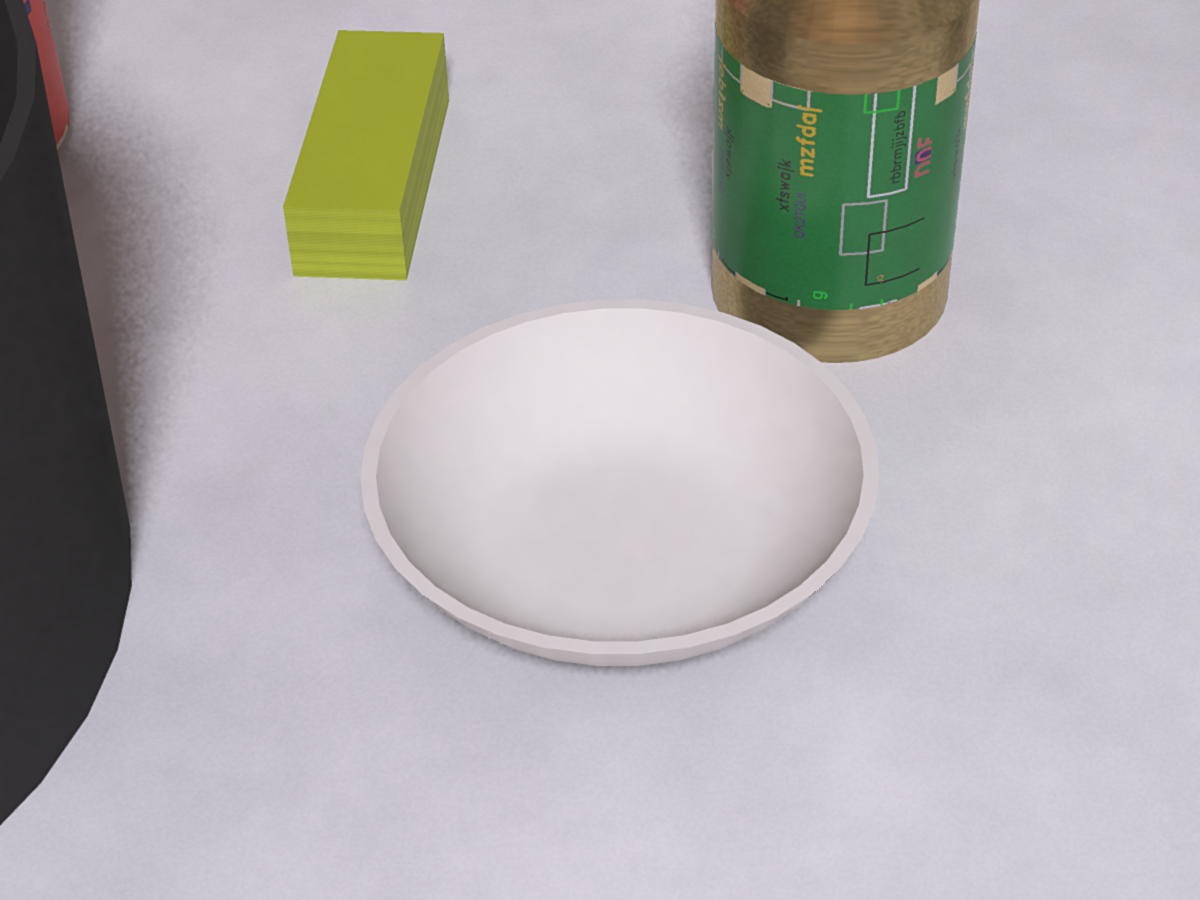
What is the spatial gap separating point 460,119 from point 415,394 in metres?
0.134

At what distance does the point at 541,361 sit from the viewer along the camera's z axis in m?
0.463

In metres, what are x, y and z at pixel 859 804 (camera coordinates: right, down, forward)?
(0.046, 0.063, 0.398)

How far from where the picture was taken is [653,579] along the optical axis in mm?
434

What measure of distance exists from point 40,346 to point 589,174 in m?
0.198

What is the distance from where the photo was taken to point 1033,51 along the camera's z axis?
0.576 m

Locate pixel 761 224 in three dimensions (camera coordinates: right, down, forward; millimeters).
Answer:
(34, -48, 469)

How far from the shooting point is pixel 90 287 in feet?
1.681

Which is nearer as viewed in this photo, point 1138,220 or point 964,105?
point 964,105

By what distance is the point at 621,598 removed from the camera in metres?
0.431

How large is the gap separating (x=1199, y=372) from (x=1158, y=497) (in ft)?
0.137

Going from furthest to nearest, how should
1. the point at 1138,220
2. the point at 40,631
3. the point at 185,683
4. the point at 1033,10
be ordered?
the point at 1033,10 → the point at 1138,220 → the point at 185,683 → the point at 40,631

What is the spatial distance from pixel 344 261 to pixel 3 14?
5.12 inches

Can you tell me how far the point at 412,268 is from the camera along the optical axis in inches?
20.27

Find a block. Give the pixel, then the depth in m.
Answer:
[368,156], 0.514 m

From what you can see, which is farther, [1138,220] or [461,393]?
[1138,220]

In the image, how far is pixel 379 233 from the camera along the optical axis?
1.650 feet

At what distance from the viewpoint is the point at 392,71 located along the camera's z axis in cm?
54.0
